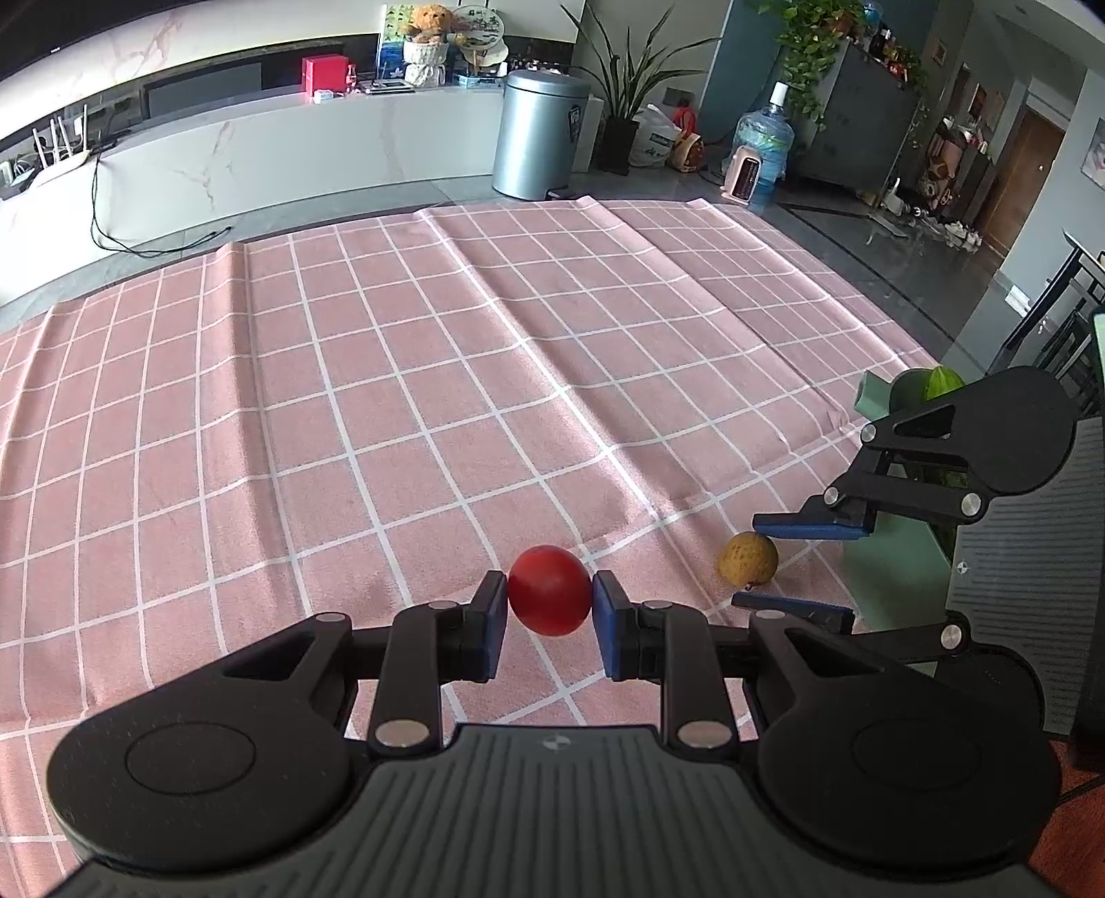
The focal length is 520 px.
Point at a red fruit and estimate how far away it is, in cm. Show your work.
Position in the image: (551, 589)
Opposite edges: (549, 545), (549, 636)
Apparent size = 636 - 545 = 91 px
Actual size ~ 2.8 cm
Depth = focal length * actual size / apparent size = 520 * 2.8 / 91 = 16.0 cm
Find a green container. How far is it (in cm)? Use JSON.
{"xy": [898, 553], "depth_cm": 17.4}
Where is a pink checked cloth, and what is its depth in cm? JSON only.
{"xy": [415, 387], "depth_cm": 26.7}
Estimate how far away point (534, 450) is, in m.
0.254
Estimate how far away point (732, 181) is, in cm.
183.7
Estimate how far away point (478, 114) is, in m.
1.339
